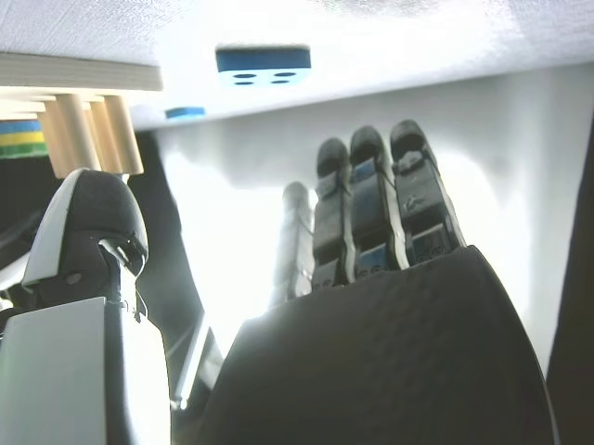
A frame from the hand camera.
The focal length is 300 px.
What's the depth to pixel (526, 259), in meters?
The depth is 0.316 meters.
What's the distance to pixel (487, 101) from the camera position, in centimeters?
The camera is 28.2 centimeters from pixel (487, 101).
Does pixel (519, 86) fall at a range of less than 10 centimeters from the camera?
Nope.
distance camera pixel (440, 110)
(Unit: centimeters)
About 31.1 centimeters.
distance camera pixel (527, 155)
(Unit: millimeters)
The depth is 280 millimeters.
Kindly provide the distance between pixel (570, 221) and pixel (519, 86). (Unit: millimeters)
It's about 131 millimeters.
